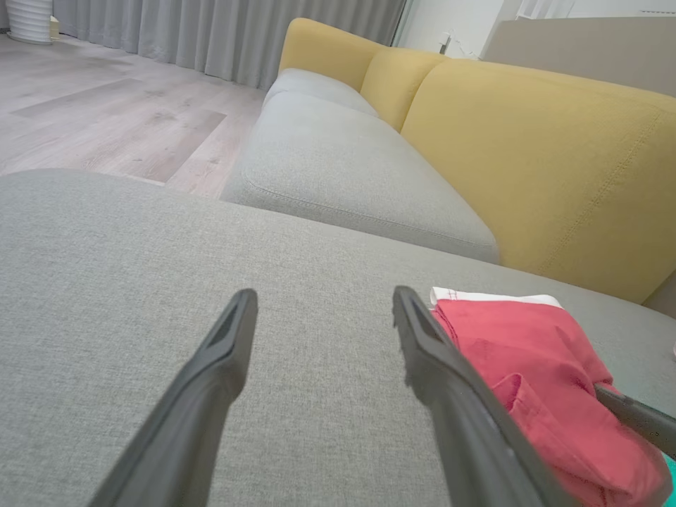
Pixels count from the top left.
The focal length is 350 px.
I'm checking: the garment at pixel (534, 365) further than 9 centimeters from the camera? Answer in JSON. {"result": true}
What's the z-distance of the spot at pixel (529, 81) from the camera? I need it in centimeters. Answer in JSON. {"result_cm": 86.9}
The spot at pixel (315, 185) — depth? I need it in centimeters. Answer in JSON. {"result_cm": 62.0}
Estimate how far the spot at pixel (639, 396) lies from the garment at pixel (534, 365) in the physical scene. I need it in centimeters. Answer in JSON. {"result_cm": 19.1}
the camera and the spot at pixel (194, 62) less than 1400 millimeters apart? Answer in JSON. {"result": false}
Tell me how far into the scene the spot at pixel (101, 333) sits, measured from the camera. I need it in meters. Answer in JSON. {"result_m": 0.202}
